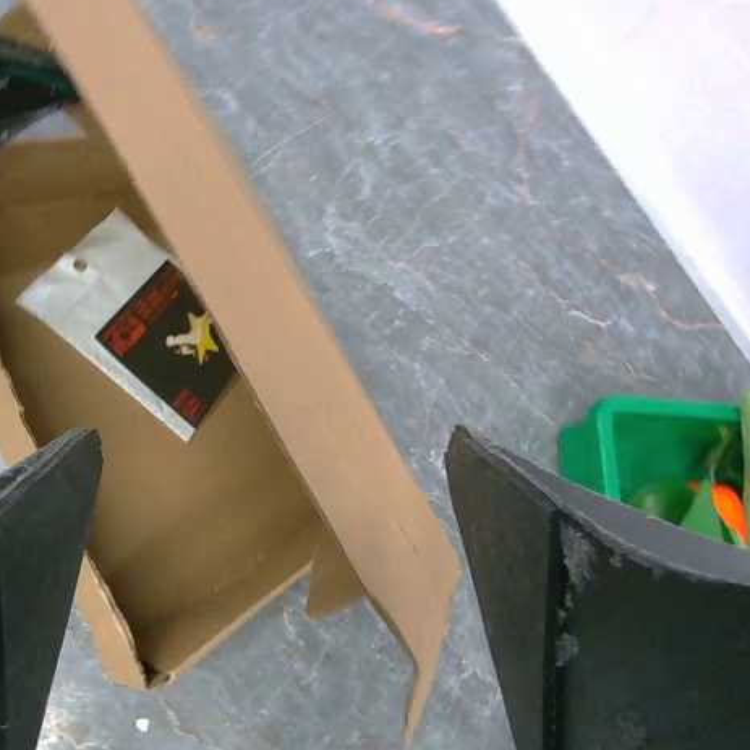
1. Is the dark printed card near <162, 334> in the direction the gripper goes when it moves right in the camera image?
no
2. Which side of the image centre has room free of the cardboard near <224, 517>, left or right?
right
